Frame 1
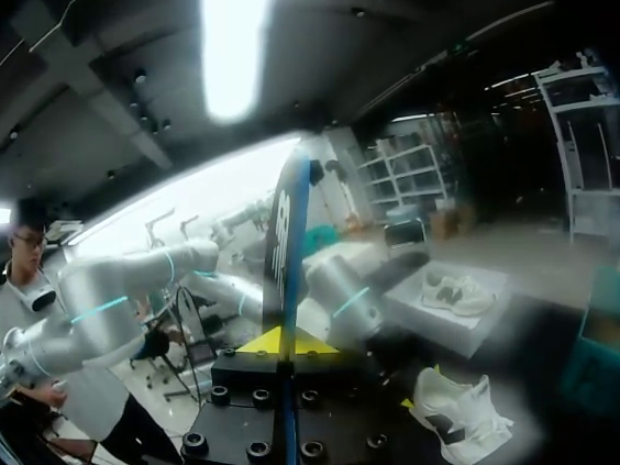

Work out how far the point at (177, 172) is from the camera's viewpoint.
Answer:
3.98 metres
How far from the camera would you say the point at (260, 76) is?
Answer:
2.87 metres
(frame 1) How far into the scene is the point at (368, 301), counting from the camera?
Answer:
0.44 metres
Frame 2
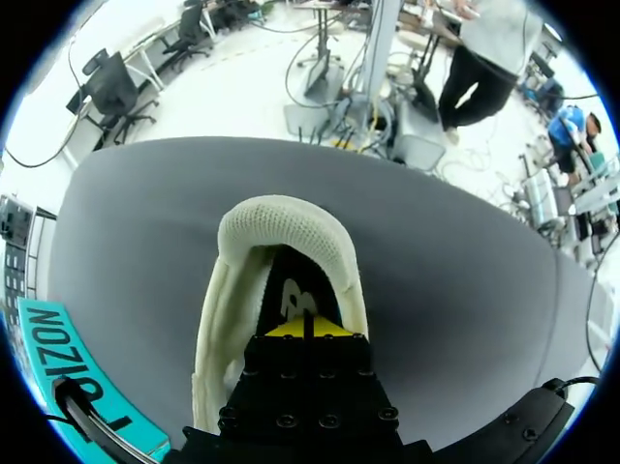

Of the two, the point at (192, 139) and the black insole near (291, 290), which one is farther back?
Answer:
The point at (192, 139)
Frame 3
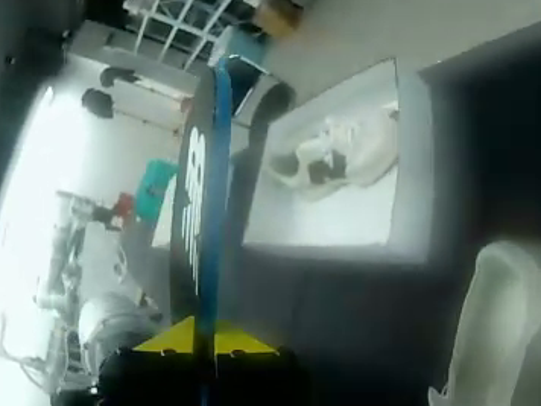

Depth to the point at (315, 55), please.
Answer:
2.41 metres
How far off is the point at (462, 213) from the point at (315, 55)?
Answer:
2.37 metres
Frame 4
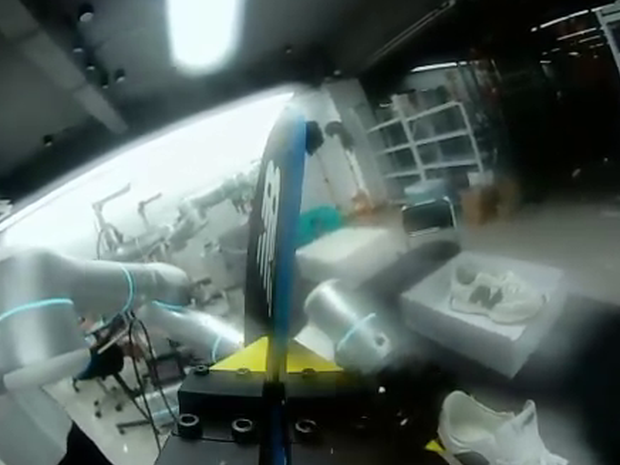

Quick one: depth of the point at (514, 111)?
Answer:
2.91 metres
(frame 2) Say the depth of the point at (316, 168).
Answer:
0.20 metres
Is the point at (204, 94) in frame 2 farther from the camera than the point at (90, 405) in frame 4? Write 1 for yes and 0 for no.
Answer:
0
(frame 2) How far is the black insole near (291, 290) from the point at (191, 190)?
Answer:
0.16 metres
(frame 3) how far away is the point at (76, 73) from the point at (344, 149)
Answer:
4.71 metres
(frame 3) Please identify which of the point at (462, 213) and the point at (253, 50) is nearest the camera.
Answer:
The point at (462, 213)
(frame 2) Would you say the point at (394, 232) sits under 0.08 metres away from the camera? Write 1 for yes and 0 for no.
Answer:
0
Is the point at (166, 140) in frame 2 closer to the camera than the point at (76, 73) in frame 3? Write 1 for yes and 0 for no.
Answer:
1
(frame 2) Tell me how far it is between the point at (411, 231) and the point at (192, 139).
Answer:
0.29 metres
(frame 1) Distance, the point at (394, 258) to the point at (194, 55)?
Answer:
3.00 metres
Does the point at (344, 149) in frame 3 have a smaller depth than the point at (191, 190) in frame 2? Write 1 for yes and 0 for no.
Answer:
0
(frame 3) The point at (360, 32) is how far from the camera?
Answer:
1.95 metres
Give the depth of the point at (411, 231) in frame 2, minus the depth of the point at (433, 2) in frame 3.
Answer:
-1.22 metres
